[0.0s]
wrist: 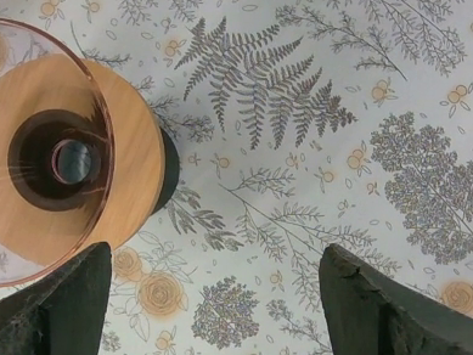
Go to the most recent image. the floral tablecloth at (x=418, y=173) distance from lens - 0.397 m
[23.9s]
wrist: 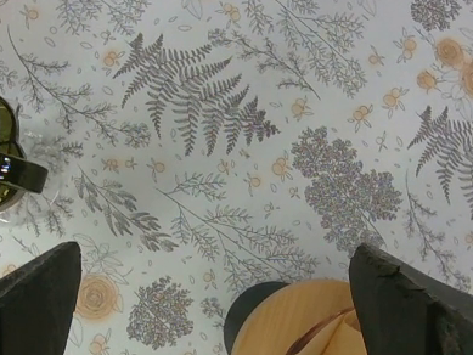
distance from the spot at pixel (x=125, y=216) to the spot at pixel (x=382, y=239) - 0.241 m
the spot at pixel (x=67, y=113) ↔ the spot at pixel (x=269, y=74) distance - 0.188 m
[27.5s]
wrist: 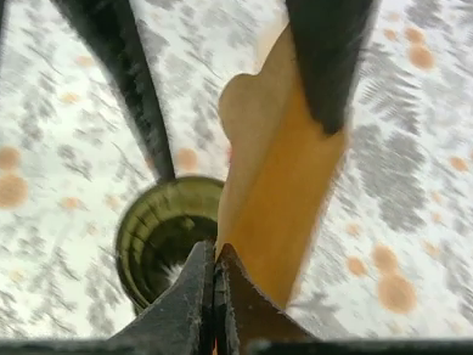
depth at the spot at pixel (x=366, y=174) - 0.612 m
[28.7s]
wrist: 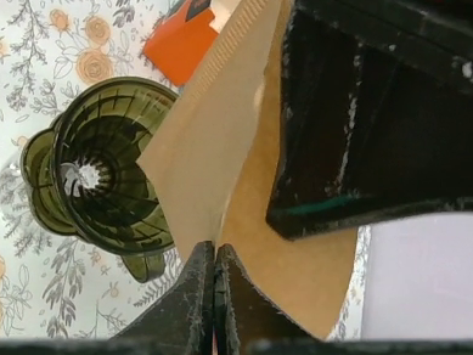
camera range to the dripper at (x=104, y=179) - 0.346 m
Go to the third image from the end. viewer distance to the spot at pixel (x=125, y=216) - 0.418 m
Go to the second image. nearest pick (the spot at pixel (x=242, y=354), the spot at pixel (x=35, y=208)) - the spot at pixel (x=242, y=354)
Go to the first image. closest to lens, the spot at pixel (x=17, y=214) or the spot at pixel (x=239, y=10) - the spot at pixel (x=17, y=214)
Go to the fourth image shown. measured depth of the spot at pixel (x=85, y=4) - 0.488 m
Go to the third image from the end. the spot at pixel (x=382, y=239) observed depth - 0.456 m
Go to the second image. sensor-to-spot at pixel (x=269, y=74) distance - 0.454 m
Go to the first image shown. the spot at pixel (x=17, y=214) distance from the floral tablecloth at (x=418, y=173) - 0.306 m
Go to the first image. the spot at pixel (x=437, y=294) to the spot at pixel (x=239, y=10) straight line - 0.290 m
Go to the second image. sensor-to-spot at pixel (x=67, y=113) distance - 0.420 m
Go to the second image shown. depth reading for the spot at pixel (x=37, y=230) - 0.404 m
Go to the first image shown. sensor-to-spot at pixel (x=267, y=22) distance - 0.407 m
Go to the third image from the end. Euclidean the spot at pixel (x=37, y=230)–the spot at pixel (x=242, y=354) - 0.223 m
